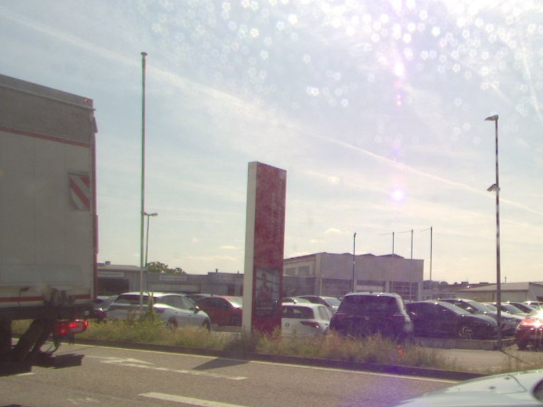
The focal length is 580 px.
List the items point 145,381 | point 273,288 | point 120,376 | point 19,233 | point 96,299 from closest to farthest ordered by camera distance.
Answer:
point 19,233, point 96,299, point 145,381, point 120,376, point 273,288

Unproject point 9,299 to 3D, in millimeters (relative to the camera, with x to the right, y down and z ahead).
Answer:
(-2817, 1051, 6982)

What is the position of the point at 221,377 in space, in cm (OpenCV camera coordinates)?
(-77, 263, 919)

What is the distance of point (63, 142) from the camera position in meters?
7.62

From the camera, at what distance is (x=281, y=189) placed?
14777 mm

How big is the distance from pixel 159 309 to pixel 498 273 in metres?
11.5

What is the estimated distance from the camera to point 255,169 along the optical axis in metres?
14.3

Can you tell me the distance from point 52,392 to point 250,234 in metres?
6.53

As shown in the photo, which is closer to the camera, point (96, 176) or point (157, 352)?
point (96, 176)

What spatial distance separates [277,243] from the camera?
1453 centimetres

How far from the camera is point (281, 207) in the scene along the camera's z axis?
1475cm

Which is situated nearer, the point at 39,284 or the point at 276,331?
the point at 39,284

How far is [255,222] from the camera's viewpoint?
554 inches

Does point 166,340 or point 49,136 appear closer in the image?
point 49,136

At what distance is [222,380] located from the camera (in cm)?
890

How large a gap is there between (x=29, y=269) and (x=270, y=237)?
769 centimetres

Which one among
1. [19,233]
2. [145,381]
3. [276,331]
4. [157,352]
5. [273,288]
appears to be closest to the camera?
[19,233]

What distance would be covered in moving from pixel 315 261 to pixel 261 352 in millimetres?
57686

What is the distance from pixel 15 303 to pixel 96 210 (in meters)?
1.42

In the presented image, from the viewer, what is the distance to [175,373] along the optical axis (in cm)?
978

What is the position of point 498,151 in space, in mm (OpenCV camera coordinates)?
(8267, -1906, 20361)

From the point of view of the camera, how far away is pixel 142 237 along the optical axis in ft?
56.1

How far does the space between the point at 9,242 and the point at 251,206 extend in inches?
297
